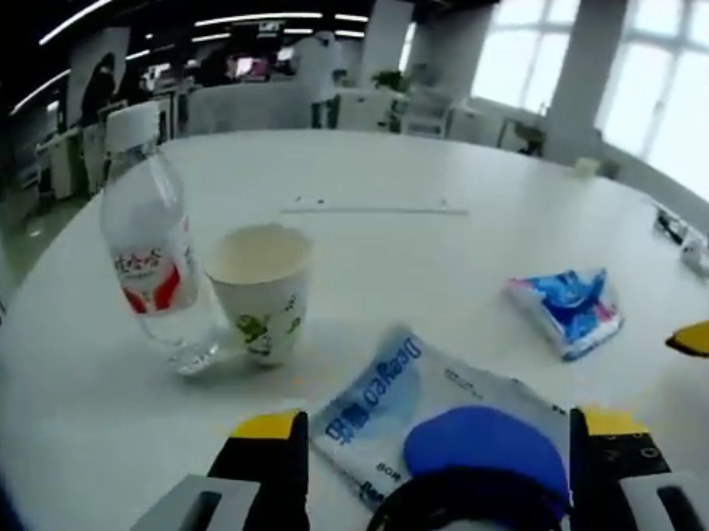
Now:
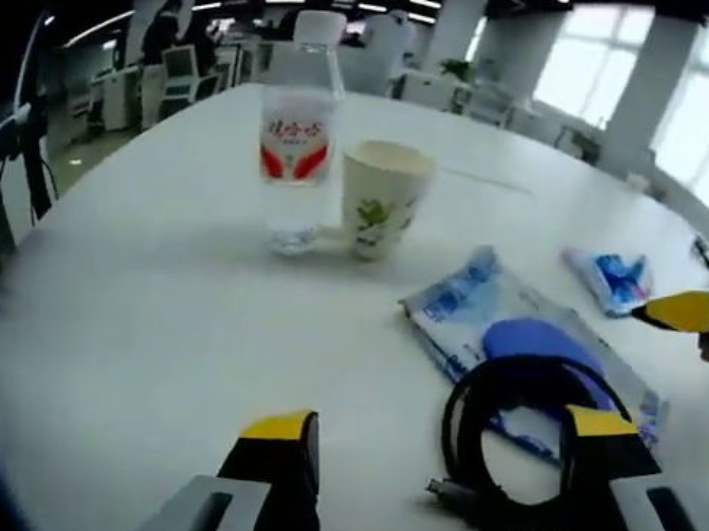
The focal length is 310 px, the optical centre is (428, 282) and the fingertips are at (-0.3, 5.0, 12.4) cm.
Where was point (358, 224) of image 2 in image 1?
[244, 337]
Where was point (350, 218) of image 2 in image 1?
[236, 329]
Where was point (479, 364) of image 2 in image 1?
[399, 486]
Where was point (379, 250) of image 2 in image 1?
[276, 357]
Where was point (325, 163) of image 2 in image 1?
[184, 285]
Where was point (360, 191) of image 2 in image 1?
[233, 304]
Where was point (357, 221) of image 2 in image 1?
[241, 334]
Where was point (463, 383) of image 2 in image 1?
[379, 515]
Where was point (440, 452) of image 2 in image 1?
out of view
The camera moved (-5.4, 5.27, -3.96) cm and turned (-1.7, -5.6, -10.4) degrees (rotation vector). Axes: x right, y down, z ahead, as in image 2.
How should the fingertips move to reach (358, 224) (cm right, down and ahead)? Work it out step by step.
In image 1: (244, 337)
Lens distortion: too large to triangulate
Estimated depth ≈ 22.3 cm
Right of the camera ≈ -5.2 cm
Down from the camera ≈ -4.3 cm
From the fingertips = (right, down, depth) − fingertips = (-5.2, -4.3, 22.3) − (-0.3, 5.0, 12.4) = (-4.9, -9.3, 9.9) cm
If I closed now, would that point be between the fingertips? no
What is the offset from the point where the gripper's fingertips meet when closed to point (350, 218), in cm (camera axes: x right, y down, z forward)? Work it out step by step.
In image 1: (236, 329)
Lens distortion: too large to triangulate
Estimated depth ≈ 22.3 cm
Right of the camera ≈ -5.9 cm
Down from the camera ≈ -4.8 cm
From the fingertips = (right, down, depth) − fingertips = (-5.9, -4.8, 22.3) − (-0.3, 5.0, 12.4) = (-5.6, -9.8, 9.9) cm
If I closed now, would that point be between the fingertips? no
